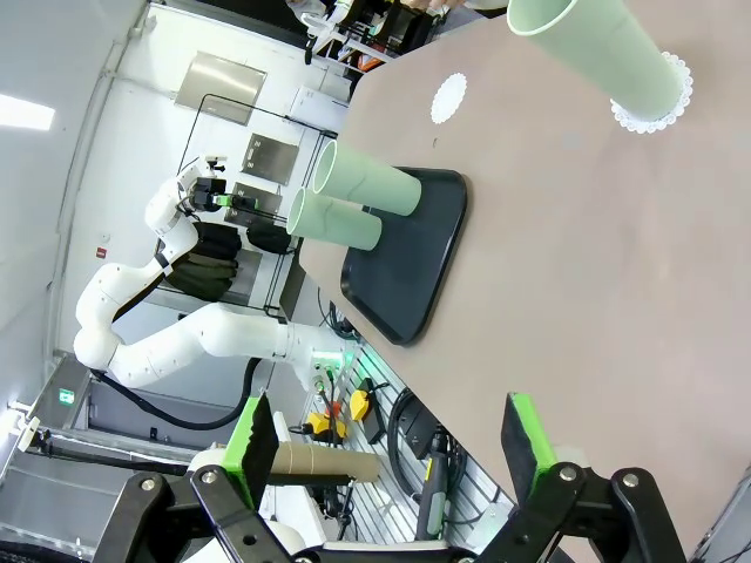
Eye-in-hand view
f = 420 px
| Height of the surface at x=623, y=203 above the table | 0 cm |
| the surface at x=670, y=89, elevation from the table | 2 cm |
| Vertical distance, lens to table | 32 cm |
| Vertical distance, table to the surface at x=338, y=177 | 15 cm |
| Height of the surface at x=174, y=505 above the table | 32 cm |
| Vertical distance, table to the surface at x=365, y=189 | 10 cm |
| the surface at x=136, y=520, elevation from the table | 33 cm |
